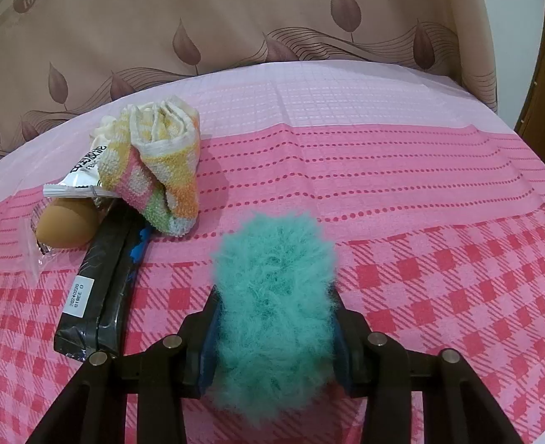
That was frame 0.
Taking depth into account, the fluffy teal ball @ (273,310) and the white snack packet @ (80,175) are 5.6 inches apart.
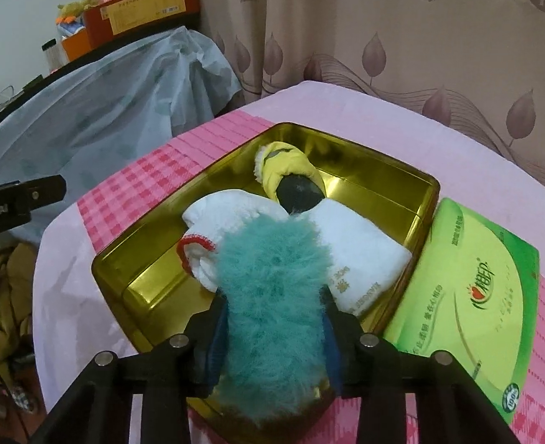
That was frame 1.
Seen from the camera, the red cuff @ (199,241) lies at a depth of 6.2 inches.
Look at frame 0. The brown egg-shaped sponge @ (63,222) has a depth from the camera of 5.0 inches.
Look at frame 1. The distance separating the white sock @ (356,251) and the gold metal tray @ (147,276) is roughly 6.6 inches.
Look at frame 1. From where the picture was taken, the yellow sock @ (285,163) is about 9.1 inches away.
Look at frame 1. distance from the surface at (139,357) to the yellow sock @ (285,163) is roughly 7.8 inches
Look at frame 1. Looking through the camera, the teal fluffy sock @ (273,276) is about 4.3 inches away.
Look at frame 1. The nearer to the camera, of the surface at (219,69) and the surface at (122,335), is the surface at (122,335).
